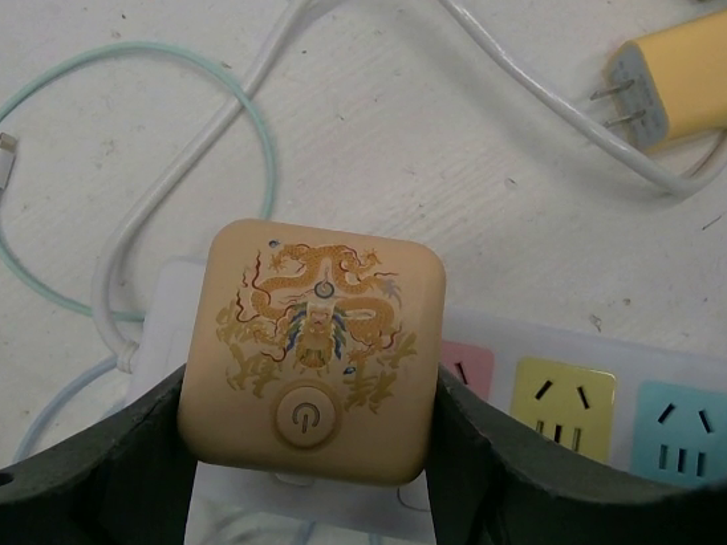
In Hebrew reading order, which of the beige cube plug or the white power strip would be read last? the beige cube plug
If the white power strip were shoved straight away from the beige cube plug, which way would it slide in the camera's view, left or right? right
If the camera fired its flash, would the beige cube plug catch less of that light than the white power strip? no
